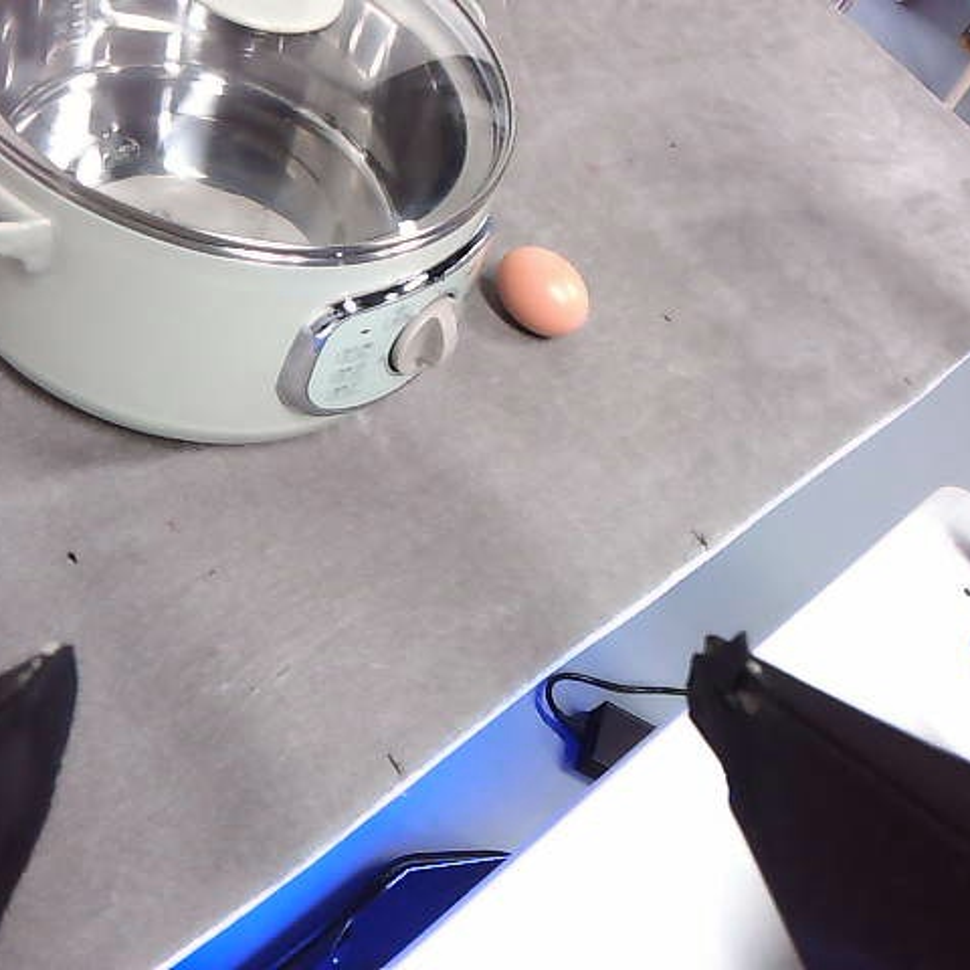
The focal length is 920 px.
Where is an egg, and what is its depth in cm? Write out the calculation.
Pixel: (542, 289)
Edges: (493, 268), (589, 316)
Size in pixels = √((589 - 493)² + (316 - 268)²) = 107 px
Real size ≈ 6.3 cm
Distance from the camera = focal length × real size / size in pixels = 920 × 6.3 / 107 = 54.2 cm
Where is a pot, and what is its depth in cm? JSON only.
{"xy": [132, 302], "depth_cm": 33.4}
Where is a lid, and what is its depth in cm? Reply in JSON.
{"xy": [233, 104], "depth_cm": 47.3}
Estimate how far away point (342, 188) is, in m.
0.49
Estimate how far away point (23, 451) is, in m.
0.40
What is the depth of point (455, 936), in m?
0.35
